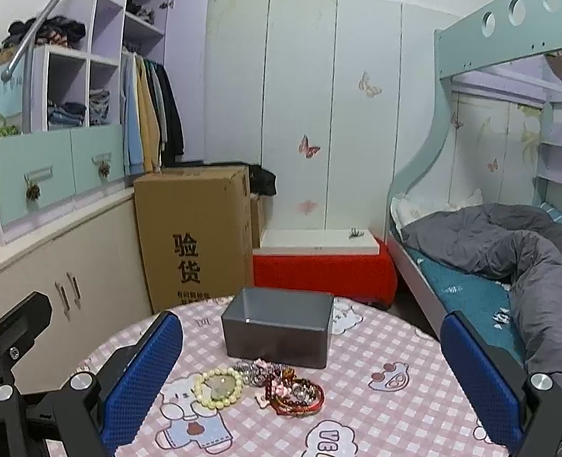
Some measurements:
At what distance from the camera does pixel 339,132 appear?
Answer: It's about 1.81 metres away.
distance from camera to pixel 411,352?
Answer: About 0.42 metres.
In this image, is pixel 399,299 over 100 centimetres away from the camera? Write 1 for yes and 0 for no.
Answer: 1
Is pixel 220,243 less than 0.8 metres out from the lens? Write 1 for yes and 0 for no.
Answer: 0
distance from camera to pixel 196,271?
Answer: Pixel 196,271 sits about 1.33 metres away.
